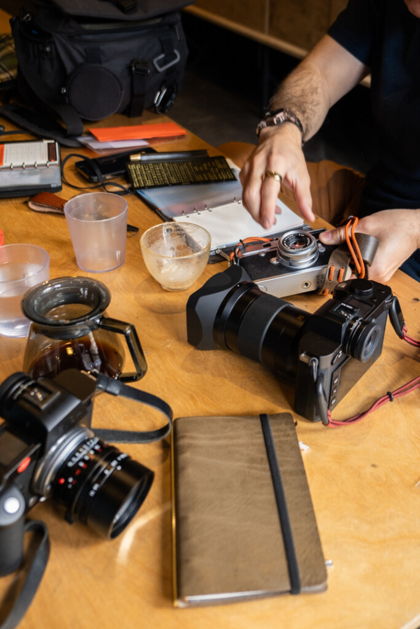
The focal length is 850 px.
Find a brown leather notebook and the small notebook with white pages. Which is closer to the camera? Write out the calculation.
Brown leather notebook: at (241, 511), depth ≈ 75.0 cm
Small notebook with white pages: at (217, 211), depth ≈ 113.8 cm
Depths: 75.0 < 113.8
Closer to the camera: brown leather notebook
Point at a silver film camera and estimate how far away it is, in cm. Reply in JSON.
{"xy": [287, 261], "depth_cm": 97.5}
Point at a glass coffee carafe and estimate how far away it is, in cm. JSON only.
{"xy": [77, 332], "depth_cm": 80.8}
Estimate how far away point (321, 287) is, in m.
0.996
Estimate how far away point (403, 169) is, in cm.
125.3
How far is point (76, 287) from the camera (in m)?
0.840
